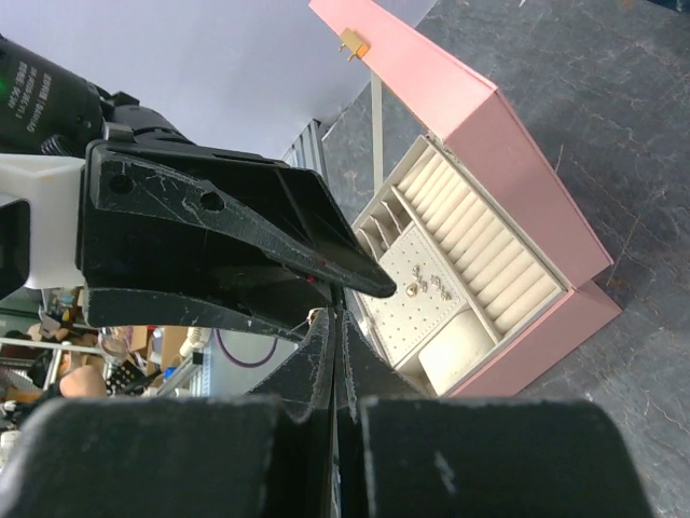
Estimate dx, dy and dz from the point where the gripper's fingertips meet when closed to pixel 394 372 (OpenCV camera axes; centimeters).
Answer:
(1.3, 0.3, -5.9)

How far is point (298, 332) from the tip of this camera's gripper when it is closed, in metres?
0.041

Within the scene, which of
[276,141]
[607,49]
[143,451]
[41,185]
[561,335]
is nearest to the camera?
[143,451]

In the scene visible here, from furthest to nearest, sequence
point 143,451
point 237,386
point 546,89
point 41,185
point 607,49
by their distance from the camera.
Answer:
point 237,386 → point 546,89 → point 607,49 → point 41,185 → point 143,451

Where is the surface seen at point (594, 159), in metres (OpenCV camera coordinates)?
(0.220, -0.088, 0.365)

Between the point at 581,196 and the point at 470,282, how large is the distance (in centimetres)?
12.6

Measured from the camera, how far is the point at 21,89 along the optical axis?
192 millimetres

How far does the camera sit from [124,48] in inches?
26.21

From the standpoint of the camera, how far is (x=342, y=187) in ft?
2.248

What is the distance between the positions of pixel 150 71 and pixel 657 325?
77.4 cm

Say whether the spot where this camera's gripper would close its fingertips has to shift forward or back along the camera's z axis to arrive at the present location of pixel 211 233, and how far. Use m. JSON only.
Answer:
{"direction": "forward", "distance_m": 0.050}

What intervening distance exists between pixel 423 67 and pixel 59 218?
0.552 feet

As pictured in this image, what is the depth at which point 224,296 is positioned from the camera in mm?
191

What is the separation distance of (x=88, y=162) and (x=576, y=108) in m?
0.406

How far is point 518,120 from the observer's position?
0.550ft

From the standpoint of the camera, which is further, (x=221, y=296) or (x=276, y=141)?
(x=276, y=141)

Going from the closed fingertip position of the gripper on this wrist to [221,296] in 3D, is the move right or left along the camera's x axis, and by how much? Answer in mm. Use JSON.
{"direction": "left", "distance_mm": 53}

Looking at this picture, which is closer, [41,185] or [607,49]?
[41,185]

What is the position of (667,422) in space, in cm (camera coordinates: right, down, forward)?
(21.8, 10.9, 28.0)

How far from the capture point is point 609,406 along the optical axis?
31.0 cm

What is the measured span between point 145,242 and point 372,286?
101mm

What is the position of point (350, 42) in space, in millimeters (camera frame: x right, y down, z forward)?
(4, -124, 238)

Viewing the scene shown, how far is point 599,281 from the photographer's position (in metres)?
0.337

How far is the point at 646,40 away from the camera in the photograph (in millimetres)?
355

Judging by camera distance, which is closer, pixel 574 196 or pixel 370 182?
pixel 574 196

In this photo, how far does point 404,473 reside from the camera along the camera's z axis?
31mm

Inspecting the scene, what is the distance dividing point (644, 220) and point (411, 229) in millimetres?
191
